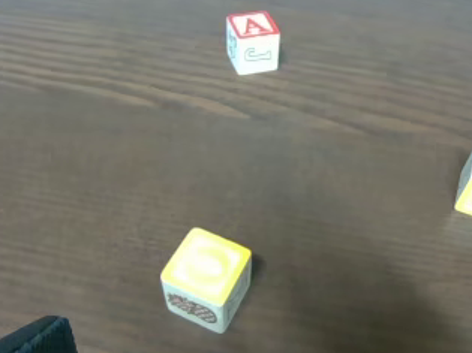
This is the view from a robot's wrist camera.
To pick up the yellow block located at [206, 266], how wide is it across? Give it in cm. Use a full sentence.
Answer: Width-wise, the yellow block located at [206, 266] comes in at 2.9 centimetres.
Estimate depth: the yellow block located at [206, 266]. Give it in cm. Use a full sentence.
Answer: The camera sees the yellow block located at [206, 266] at a depth of 20.7 centimetres.
